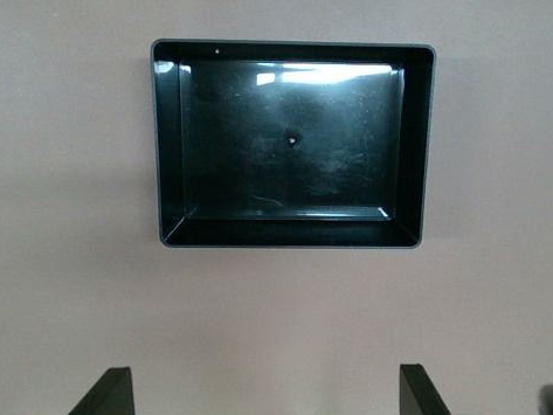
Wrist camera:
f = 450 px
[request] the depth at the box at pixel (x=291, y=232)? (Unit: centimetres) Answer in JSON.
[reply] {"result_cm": 60.2}
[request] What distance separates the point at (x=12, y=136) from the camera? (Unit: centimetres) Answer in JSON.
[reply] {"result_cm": 62.8}
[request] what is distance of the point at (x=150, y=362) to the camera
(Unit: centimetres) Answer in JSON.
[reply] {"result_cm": 70.5}
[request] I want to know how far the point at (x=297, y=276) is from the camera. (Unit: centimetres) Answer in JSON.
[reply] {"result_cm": 66.8}
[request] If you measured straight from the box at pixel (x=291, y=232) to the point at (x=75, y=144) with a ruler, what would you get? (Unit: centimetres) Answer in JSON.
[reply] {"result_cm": 32.0}
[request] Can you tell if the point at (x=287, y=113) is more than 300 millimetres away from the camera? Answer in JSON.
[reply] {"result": true}
